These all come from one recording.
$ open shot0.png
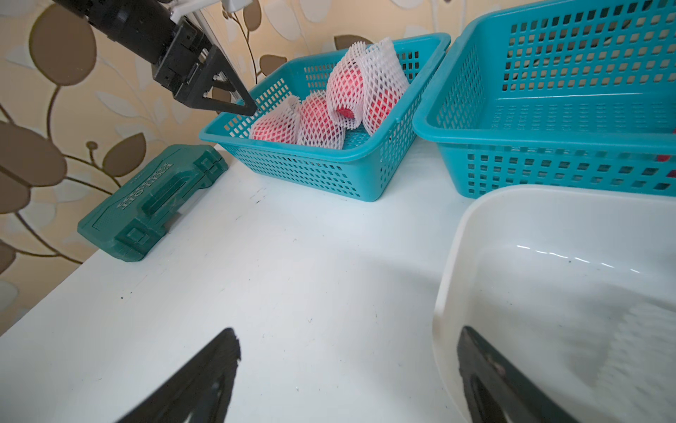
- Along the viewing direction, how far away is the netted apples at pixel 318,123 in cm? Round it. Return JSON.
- {"estimate_cm": 38}
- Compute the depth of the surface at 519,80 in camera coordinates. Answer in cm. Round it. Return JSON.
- {"estimate_cm": 34}
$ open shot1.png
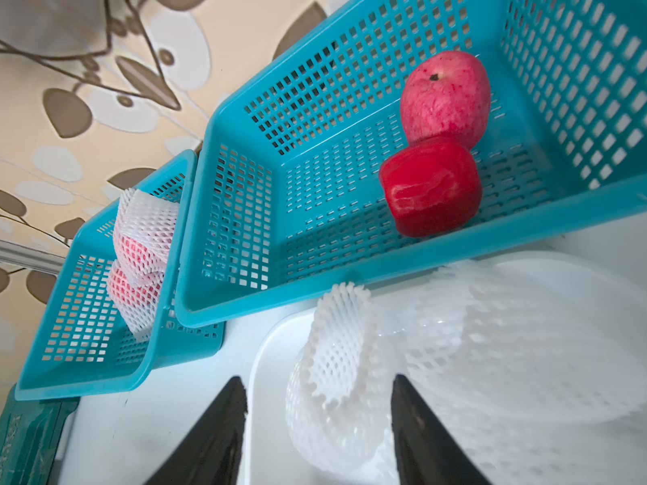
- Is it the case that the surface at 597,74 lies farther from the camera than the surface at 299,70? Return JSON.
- {"estimate": false}
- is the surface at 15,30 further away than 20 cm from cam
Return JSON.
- {"estimate": true}
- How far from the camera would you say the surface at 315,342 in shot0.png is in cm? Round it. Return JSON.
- {"estimate_cm": 22}
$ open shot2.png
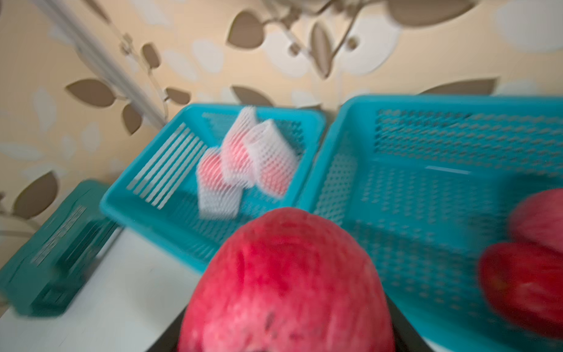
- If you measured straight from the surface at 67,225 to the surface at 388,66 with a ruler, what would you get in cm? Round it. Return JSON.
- {"estimate_cm": 68}
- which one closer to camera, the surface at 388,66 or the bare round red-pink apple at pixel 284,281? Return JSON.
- {"estimate": "bare round red-pink apple at pixel 284,281"}
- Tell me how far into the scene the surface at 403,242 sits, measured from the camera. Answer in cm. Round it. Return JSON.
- {"estimate_cm": 28}
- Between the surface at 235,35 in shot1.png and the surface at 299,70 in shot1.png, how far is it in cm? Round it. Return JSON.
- {"estimate_cm": 8}
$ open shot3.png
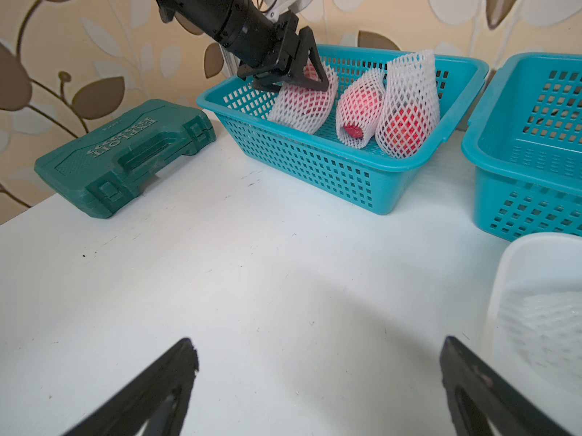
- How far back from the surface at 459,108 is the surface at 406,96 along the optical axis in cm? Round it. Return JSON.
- {"estimate_cm": 6}
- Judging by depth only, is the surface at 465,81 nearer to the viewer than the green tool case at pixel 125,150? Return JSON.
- {"estimate": true}
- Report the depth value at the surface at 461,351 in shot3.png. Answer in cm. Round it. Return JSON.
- {"estimate_cm": 8}
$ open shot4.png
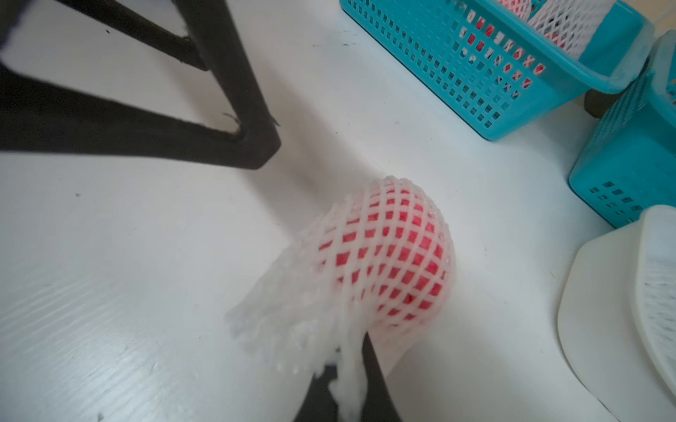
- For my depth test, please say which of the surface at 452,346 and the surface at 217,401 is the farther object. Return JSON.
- {"estimate": "surface at 452,346"}
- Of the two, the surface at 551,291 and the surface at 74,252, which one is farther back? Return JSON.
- {"estimate": "surface at 551,291"}
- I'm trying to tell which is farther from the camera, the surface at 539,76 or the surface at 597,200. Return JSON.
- {"estimate": "surface at 597,200"}
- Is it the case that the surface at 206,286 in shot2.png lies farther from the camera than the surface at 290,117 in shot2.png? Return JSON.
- {"estimate": false}
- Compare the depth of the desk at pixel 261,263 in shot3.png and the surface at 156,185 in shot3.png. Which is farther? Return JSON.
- {"estimate": "surface at 156,185 in shot3.png"}
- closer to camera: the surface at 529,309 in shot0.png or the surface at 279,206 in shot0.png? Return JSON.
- {"estimate": "surface at 529,309 in shot0.png"}
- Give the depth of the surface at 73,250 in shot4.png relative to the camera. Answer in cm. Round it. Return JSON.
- {"estimate_cm": 14}
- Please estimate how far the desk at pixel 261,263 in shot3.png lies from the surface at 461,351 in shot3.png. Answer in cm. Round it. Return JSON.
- {"estimate_cm": 23}
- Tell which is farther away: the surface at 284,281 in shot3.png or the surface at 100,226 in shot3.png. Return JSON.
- {"estimate": "surface at 100,226 in shot3.png"}
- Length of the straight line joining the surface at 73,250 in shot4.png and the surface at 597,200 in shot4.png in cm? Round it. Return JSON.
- {"estimate_cm": 45}
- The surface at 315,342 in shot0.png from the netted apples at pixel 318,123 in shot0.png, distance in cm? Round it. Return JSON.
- {"estimate_cm": 29}
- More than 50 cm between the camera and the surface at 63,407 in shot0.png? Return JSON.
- {"estimate": false}
